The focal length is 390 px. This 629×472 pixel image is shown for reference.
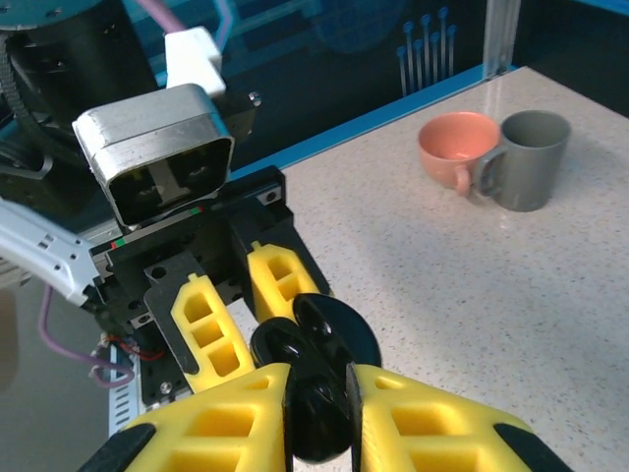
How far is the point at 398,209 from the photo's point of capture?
60.0 centimetres

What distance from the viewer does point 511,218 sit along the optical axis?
538mm

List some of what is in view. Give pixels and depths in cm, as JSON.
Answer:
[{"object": "open case", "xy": [329, 329], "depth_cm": 13.9}, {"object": "earbud", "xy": [319, 418], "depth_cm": 9.0}]

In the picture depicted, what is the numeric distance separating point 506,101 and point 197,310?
0.741 metres

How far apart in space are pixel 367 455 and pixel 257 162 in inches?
29.82

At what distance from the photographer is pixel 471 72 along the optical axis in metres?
0.824

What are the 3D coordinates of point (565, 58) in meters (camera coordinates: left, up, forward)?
(-0.444, 0.323, 0.678)

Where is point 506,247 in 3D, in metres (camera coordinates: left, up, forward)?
(-0.255, -0.010, 0.511)

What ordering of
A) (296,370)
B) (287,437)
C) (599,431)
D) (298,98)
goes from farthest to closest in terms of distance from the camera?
1. (298,98)
2. (599,431)
3. (296,370)
4. (287,437)

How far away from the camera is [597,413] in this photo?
0.370 meters

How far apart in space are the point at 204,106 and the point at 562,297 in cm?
47.6

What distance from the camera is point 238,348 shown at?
0.148 meters

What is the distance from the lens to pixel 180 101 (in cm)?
12.1

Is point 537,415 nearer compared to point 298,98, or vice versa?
point 537,415

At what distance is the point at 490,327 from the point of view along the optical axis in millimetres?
448

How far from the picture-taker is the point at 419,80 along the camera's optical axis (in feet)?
2.632

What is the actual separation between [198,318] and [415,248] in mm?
432

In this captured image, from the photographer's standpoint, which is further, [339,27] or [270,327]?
[339,27]
